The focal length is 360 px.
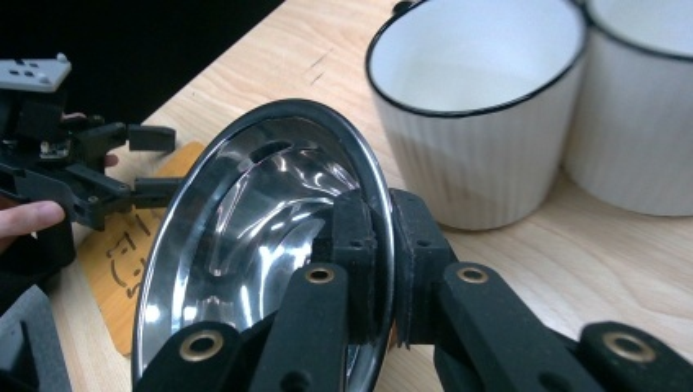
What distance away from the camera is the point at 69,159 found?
0.848ft

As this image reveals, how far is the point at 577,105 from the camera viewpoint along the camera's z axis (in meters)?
0.15

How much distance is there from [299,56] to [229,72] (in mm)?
90

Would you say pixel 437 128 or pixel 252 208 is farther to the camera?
pixel 252 208

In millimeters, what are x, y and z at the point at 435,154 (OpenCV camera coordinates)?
(37, -17, 147)

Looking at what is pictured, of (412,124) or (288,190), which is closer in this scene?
(412,124)

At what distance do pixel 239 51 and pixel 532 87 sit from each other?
0.35 m

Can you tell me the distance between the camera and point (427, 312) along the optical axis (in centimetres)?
7.9

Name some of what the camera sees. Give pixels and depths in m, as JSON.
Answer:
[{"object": "bowl", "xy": [247, 237], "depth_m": 0.184}]

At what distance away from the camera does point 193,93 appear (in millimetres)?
402

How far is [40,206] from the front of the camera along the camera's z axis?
0.772ft

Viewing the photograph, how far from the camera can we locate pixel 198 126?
361 mm

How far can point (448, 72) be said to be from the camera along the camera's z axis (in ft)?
0.64

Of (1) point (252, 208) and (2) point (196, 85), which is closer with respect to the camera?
(1) point (252, 208)

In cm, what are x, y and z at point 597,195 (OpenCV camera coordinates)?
(12.8, 0.0, 17.9)

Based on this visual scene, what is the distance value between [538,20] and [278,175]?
13.7cm

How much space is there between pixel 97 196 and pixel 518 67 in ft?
0.88

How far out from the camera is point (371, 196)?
0.311ft
